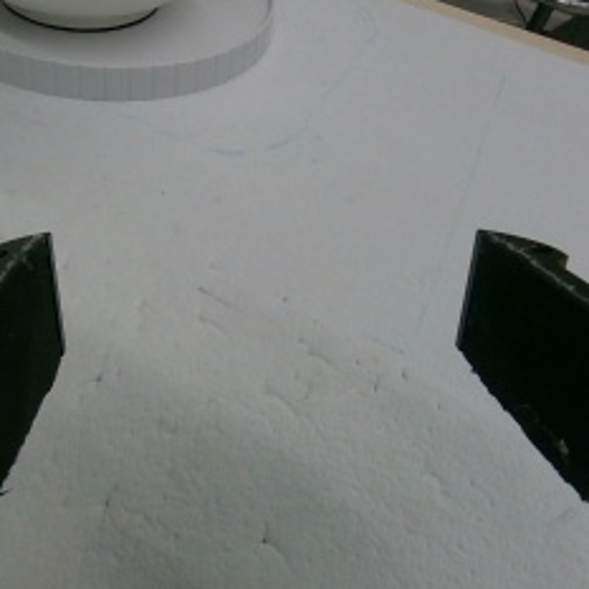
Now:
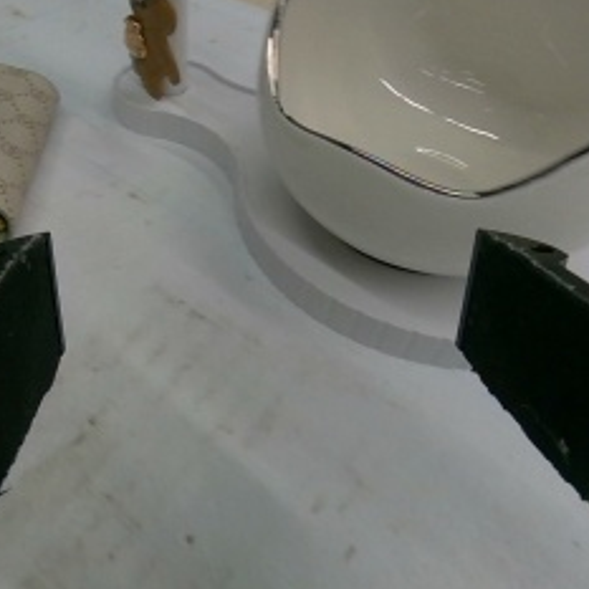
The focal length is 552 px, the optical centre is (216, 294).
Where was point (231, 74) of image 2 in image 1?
out of view
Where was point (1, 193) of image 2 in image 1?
out of view
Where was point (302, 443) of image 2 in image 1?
out of view
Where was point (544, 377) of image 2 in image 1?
on the gripper
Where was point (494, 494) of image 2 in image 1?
[109, 170]
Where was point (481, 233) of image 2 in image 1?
on the gripper
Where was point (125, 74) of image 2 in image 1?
out of view
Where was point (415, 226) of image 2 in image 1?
out of view
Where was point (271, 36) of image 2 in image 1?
out of view
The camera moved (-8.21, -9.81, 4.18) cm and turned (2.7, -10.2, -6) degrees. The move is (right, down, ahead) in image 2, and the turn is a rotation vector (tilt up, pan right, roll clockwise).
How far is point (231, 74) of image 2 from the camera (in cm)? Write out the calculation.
Match in image 1: out of view, so can't triangulate
Depth ~ 32.3 cm
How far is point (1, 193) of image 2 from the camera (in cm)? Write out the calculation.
Match in image 1: out of view, so can't triangulate
Depth ~ 21.4 cm
